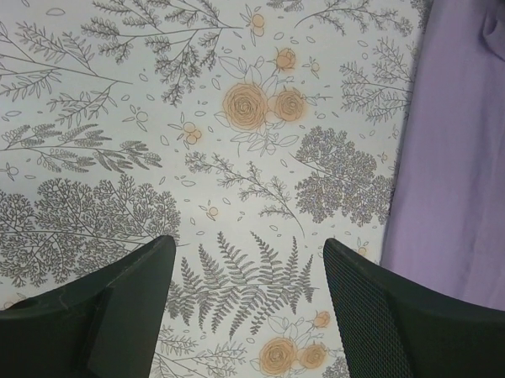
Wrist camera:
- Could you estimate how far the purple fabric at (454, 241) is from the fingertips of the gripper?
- 327 mm
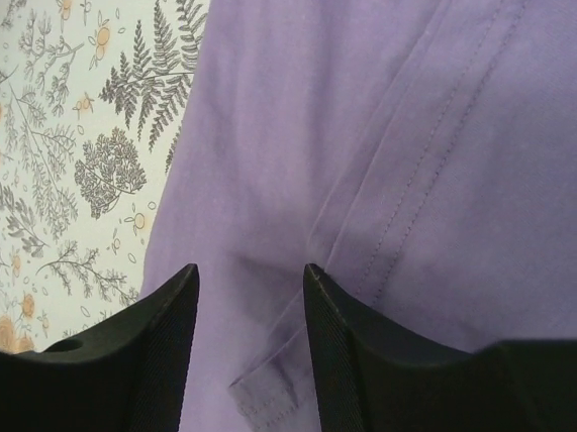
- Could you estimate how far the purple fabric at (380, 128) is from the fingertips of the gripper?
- 70 mm
